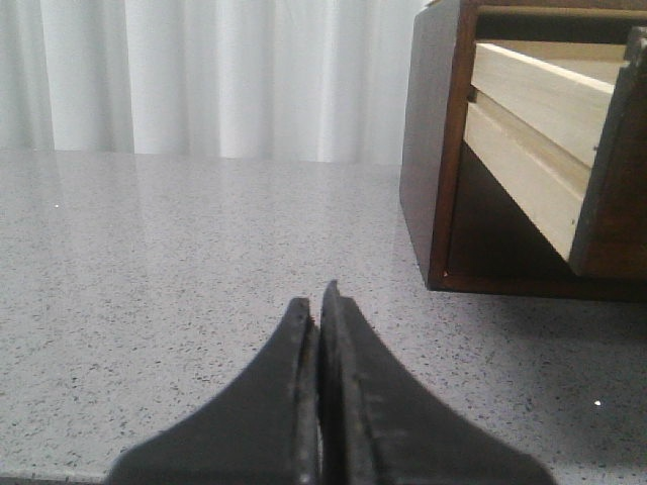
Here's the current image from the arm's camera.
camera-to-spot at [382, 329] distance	12.6 in.
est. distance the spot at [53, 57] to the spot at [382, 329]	27.3 in.
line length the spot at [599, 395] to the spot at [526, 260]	4.5 in.
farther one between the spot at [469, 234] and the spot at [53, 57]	The spot at [53, 57].
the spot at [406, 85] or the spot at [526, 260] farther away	The spot at [406, 85].
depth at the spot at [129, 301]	13.6 in.
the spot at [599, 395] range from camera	10.5 in.
